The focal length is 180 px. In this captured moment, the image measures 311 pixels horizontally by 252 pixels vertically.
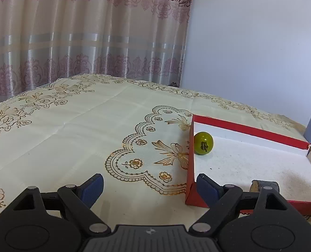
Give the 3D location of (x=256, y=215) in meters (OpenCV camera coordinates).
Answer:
(0.044, 0.038, 0.060)

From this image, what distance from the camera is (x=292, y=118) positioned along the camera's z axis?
0.94 metres

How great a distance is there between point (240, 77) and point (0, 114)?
1.28 meters

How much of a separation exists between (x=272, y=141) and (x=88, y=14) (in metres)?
0.89

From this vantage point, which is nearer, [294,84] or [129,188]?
[129,188]

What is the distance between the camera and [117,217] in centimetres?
15.2

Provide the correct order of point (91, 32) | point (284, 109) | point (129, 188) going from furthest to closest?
point (284, 109) → point (91, 32) → point (129, 188)

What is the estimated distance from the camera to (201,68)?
1242mm

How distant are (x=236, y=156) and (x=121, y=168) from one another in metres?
0.19

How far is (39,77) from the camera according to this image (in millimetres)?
630

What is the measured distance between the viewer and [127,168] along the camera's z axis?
22.2 centimetres

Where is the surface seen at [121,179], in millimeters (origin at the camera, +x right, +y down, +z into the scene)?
(-41, 64, 202)

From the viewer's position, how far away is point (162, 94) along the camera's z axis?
0.52 meters

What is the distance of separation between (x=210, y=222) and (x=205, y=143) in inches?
7.76

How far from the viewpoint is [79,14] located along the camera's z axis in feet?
2.20

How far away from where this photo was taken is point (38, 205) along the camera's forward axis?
0.215ft

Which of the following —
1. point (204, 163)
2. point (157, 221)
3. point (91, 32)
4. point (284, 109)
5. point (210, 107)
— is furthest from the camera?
point (284, 109)

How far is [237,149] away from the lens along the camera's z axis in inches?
11.58

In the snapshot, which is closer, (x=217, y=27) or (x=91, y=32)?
(x=91, y=32)

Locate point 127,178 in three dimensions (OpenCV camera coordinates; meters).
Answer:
(-0.034, 0.063, 0.206)

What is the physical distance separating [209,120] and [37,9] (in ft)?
2.58

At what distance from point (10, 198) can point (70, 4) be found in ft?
2.81

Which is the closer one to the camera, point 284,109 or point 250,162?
point 250,162
